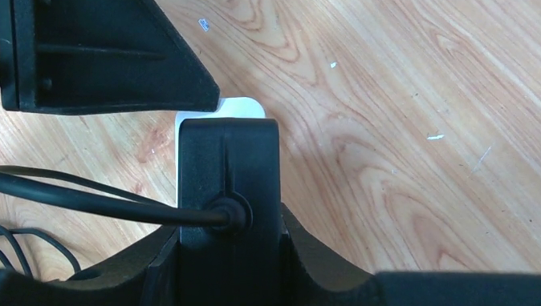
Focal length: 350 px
the surface at column 121, row 244/the surface at column 362, row 288 closer to camera: The surface at column 362, row 288
the surface at column 539, row 229/the surface at column 119, row 220 closer to camera: The surface at column 539, row 229
the surface at column 34, row 228/the surface at column 339, row 230 closer to camera: The surface at column 339, row 230
distance from the surface at column 121, row 244 to the surface at column 225, row 82: 0.12 m
the surface at column 225, row 82 depth: 0.20 m
spatial distance the surface at column 539, row 229 to the surface at column 339, row 230: 0.09 m
